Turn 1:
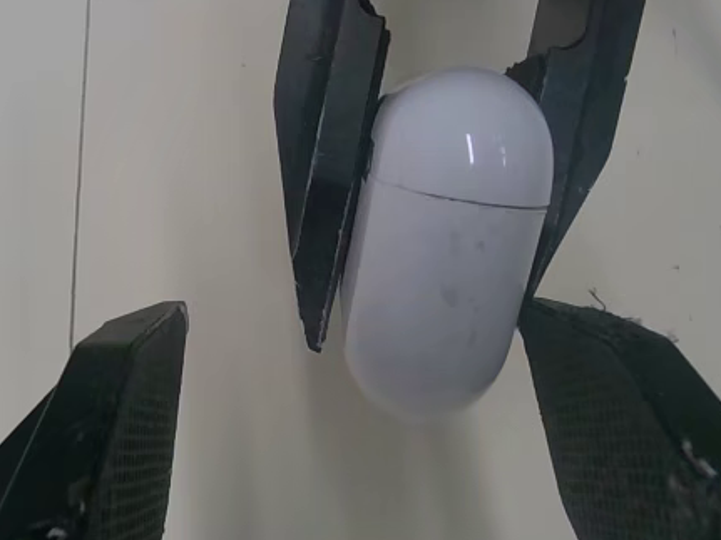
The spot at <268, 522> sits 8.4 inches from the camera.
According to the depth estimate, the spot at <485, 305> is 3.4 inches from the camera.
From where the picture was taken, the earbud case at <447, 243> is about 3.3 inches away.
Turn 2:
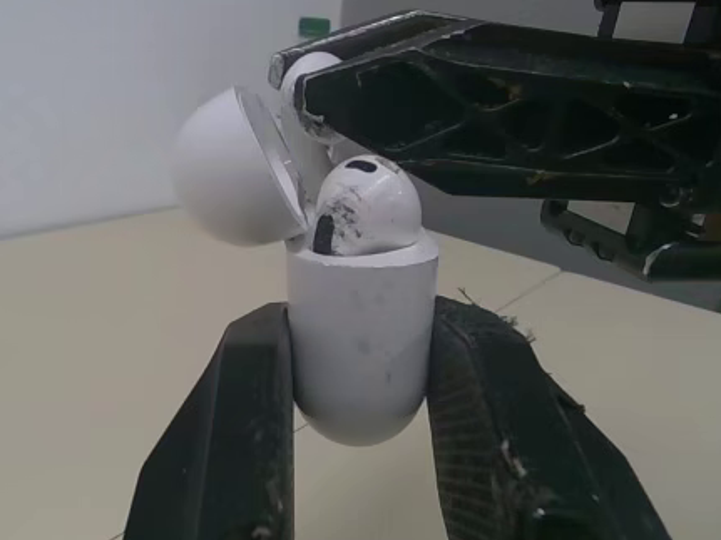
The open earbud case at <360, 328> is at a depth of 3.2 inches.
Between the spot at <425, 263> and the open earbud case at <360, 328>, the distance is 0.5 inches.
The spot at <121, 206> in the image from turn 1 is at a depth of 10.7 inches.
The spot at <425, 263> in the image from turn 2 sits 3.3 inches from the camera.
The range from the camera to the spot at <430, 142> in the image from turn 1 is 3.3 inches.
